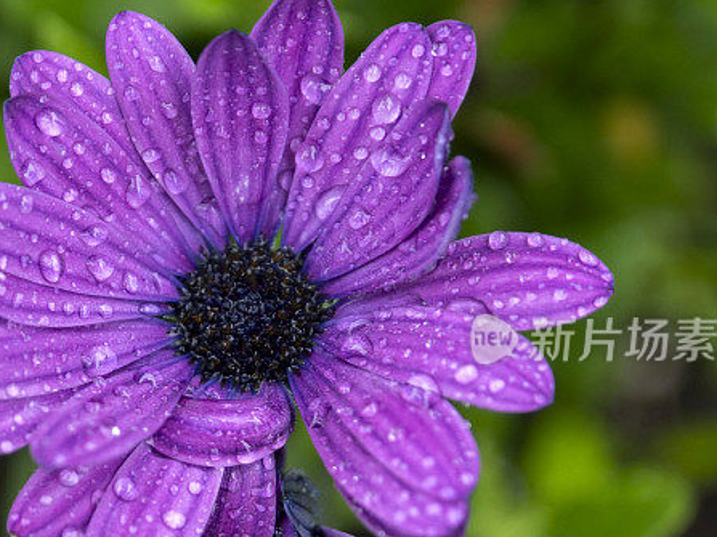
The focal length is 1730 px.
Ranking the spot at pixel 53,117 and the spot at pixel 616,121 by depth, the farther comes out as the spot at pixel 616,121.
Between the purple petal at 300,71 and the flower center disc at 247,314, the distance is one inch.
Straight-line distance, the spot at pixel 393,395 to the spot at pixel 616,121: four inches.
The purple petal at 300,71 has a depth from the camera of five inches.
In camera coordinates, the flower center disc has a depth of six inches.
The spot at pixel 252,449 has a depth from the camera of five inches.
